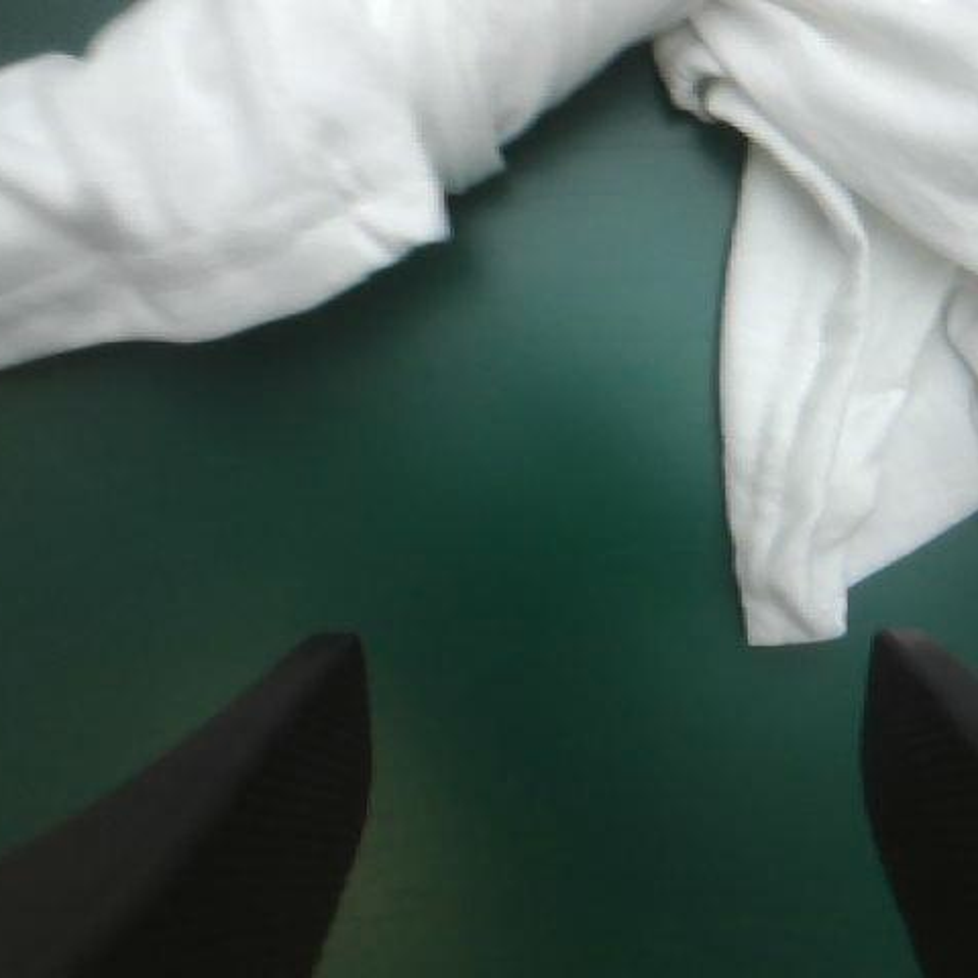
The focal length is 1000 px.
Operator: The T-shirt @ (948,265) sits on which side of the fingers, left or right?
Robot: Right
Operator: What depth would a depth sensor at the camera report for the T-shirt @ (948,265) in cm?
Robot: 22.9 centimetres
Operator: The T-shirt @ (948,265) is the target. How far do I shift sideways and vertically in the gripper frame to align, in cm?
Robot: Right by 7.5 centimetres, then up by 2.8 centimetres
